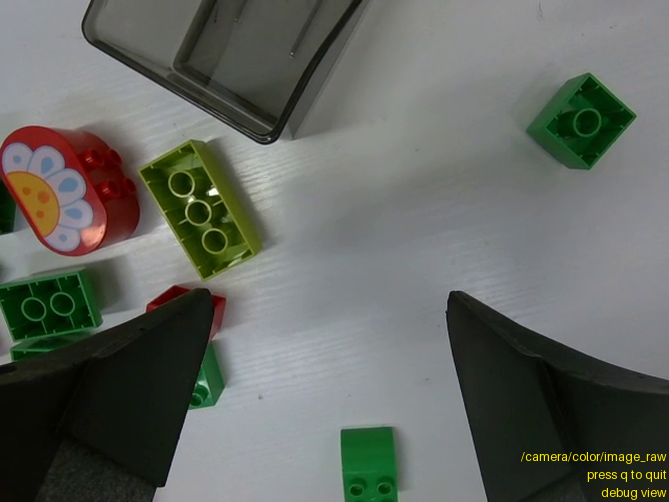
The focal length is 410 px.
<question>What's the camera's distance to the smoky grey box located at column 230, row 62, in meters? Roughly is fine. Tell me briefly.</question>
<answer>It's 0.21 m away.</answer>
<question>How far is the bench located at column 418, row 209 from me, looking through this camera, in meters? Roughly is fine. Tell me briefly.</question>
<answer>Estimated at 0.22 m.</answer>
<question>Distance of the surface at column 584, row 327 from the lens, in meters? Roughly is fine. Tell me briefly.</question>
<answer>It's about 0.23 m away.</answer>
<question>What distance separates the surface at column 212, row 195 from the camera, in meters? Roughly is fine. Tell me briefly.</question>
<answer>It's about 0.21 m away.</answer>
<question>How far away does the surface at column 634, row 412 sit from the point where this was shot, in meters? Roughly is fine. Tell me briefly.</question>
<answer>Somewhere near 0.05 m.</answer>
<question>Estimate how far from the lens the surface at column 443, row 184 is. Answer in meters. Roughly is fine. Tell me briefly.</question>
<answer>About 0.22 m from the camera.</answer>
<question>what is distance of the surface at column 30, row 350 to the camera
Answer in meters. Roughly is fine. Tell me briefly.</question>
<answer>0.21 m from the camera.</answer>
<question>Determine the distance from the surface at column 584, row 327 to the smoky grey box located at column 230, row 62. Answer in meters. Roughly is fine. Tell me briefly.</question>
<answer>I get 0.24 m.</answer>
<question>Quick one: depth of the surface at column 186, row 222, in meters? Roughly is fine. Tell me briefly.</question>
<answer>That's 0.21 m.</answer>
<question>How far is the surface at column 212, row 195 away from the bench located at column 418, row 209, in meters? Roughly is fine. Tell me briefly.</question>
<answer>roughly 0.11 m</answer>
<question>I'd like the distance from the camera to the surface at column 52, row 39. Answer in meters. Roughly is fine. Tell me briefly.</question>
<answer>The camera is 0.21 m from the surface at column 52, row 39.</answer>
